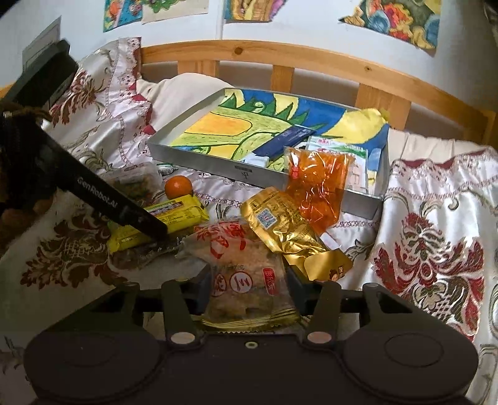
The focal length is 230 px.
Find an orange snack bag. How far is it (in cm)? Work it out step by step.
Location: (317, 174)
Edge pixels: (286, 189), (342, 196)
Span in the image = √((342 - 286)² + (196 - 189)²) = 56 px
Physical span ≈ 5.9 cm
Depth = focal length · physical span / span in the image = 230 · 5.9 / 56 = 24.2 cm
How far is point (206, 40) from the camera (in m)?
0.441
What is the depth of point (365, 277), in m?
0.143
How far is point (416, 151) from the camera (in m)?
0.299
